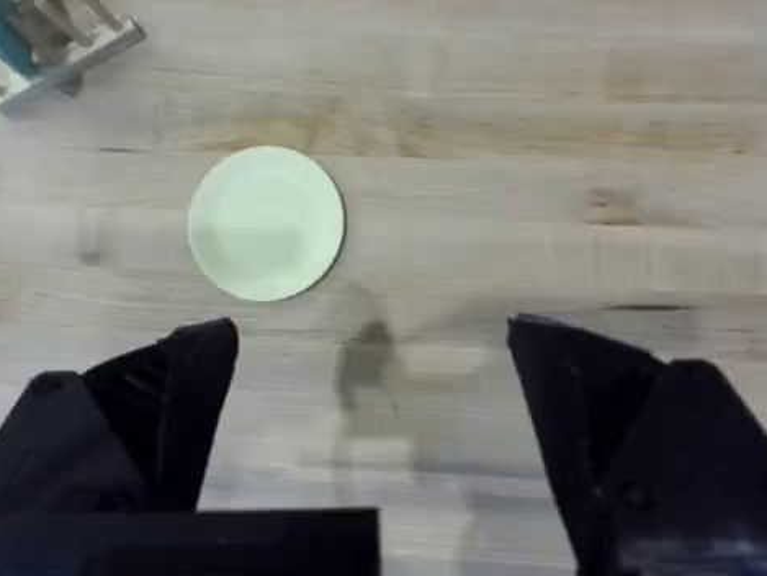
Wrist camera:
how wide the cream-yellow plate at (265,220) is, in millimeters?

Maybe 115 mm.

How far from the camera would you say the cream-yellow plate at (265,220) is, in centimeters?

Approximately 43.6 cm.

